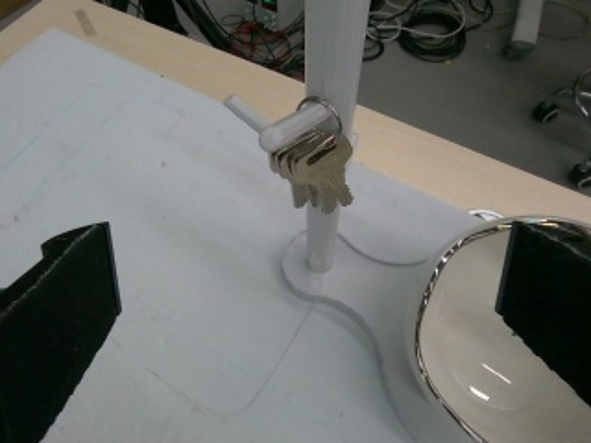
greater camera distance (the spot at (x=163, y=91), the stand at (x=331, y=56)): The spot at (x=163, y=91).
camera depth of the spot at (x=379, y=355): 11 inches.
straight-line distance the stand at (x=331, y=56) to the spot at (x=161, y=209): 10 inches.
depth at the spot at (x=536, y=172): 46 inches.
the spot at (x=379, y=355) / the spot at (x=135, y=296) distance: 8 inches.
